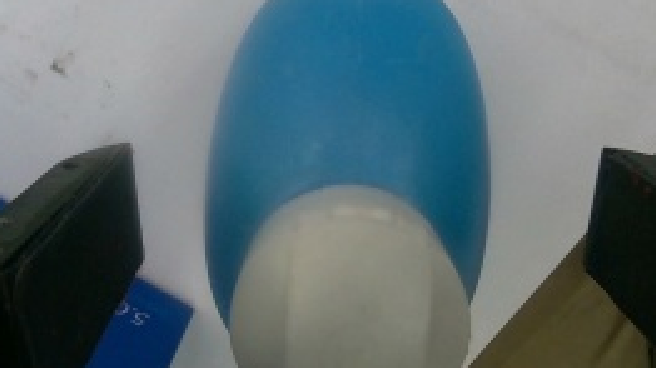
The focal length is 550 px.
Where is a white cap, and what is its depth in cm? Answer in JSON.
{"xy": [349, 314], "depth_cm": 6.3}
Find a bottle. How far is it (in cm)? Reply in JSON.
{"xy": [346, 214], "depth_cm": 7.1}
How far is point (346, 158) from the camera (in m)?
0.080
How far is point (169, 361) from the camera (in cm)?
24.0
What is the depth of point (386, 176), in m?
0.080
